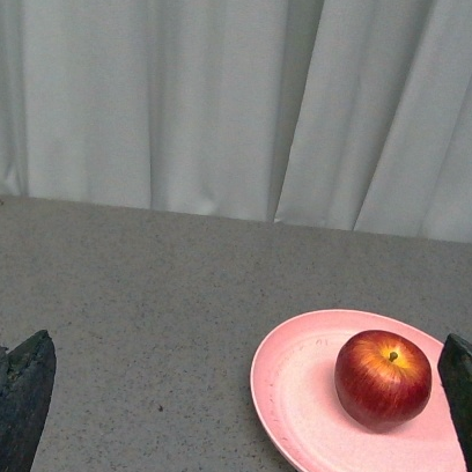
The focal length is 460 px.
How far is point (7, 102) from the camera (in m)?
0.710
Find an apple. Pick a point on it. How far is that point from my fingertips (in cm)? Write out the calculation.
Where the fingertips would meet: at (247, 347), depth ≈ 10.2 cm
Apple: at (382, 371), depth ≈ 38.0 cm
Ahead = object depth - fingertip depth = 38.0 - 10.2 = 27.8 cm
Right of the fingertips ≈ 14.0 cm
Down from the fingertips ≈ 7.1 cm
Total distance = √(ahead² + right² + down²) = √(27.8² + 14.0² + 7.1²) = 31.9 cm
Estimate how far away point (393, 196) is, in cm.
68.4
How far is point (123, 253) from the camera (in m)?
0.645
